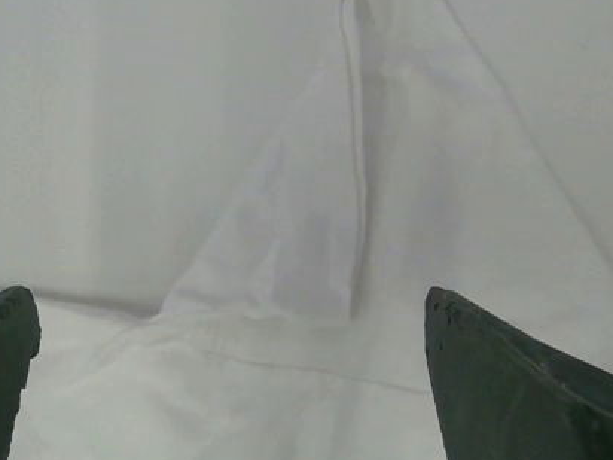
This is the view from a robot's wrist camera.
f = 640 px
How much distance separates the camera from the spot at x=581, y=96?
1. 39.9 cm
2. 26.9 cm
2
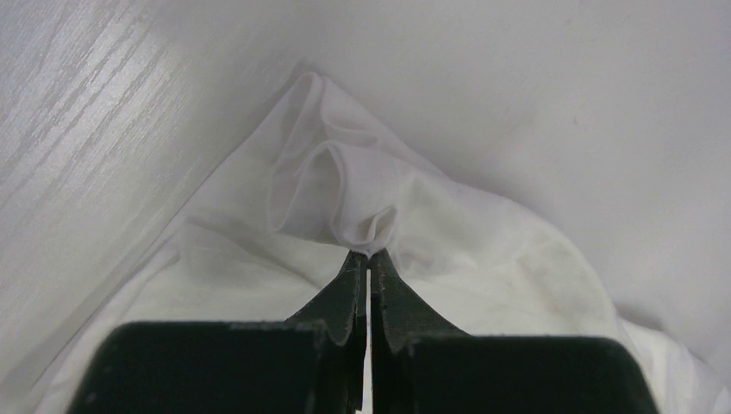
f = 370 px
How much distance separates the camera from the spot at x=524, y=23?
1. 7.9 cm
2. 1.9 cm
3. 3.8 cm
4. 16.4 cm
4
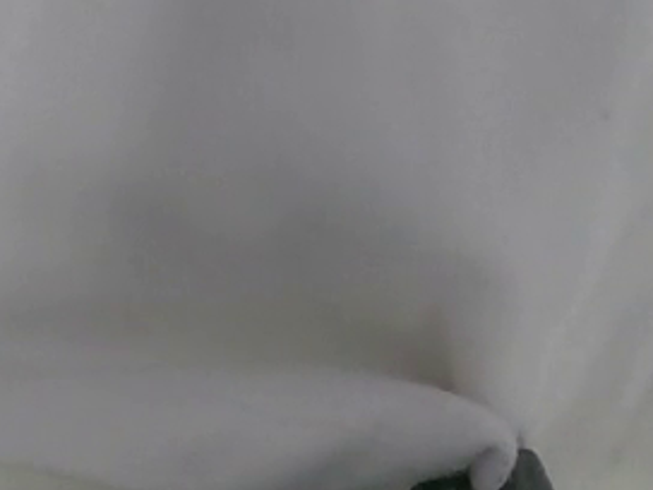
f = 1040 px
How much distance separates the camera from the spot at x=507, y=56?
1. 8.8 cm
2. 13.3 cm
2
